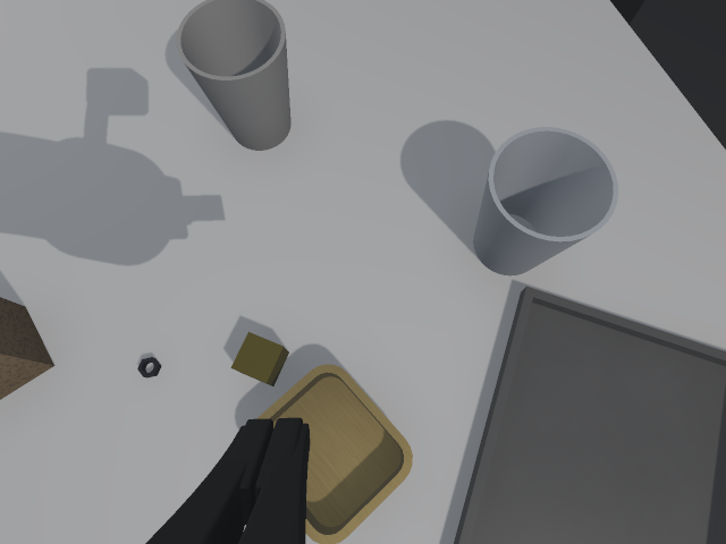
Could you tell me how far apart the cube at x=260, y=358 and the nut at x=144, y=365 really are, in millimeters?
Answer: Approximately 91 millimeters.
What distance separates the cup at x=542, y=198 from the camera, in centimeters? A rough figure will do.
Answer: The camera is 35 centimeters from the cup at x=542, y=198.
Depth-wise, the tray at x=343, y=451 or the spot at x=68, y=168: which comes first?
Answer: The tray at x=343, y=451, it seems.
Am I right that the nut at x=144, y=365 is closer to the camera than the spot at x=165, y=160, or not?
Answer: yes
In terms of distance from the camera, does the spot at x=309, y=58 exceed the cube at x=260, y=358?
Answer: yes
